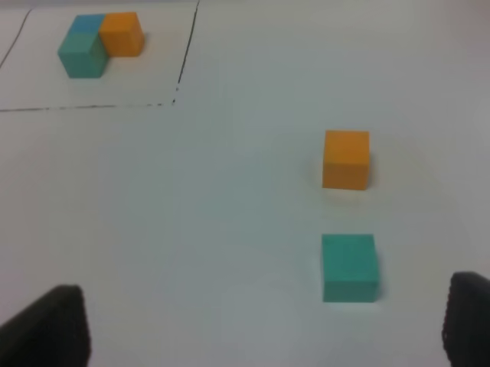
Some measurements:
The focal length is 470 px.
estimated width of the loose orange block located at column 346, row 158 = 0.040 m
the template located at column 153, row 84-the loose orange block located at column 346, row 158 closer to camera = The loose orange block
